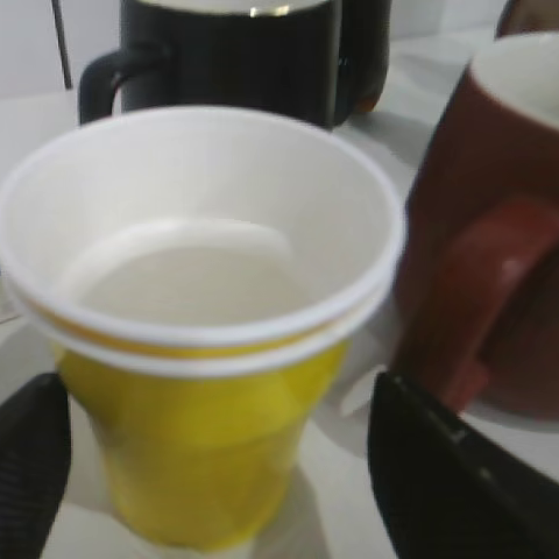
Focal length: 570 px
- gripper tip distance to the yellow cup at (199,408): 3.5 cm.
